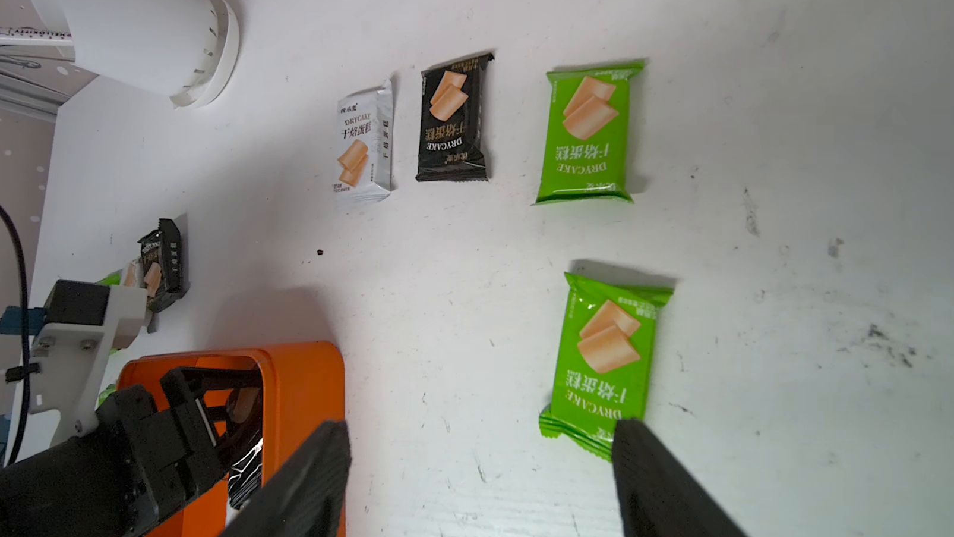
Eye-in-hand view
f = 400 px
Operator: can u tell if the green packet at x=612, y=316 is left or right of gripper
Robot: right
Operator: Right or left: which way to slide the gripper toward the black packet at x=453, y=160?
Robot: left
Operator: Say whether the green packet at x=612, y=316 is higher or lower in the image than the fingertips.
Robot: higher
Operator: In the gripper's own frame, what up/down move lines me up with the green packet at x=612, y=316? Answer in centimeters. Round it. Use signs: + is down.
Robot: 4
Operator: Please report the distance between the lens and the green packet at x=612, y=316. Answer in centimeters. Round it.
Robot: 20
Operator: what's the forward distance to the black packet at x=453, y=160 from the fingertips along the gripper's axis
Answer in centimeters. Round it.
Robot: 18
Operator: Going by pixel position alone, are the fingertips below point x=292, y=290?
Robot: yes
